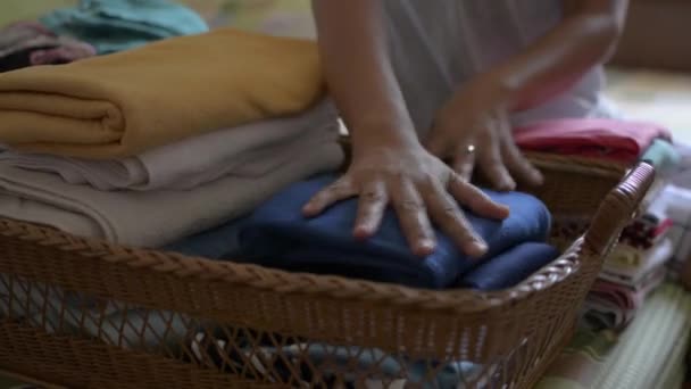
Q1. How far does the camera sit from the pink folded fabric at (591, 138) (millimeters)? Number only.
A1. 1263

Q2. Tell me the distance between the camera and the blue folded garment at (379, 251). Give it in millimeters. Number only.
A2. 997

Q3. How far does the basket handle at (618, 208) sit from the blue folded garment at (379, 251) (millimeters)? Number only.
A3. 229

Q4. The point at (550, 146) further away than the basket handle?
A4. Yes.

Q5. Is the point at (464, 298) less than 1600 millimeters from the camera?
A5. Yes.

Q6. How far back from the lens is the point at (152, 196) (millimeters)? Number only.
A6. 1097

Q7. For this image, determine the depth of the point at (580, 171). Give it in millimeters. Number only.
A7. 1245

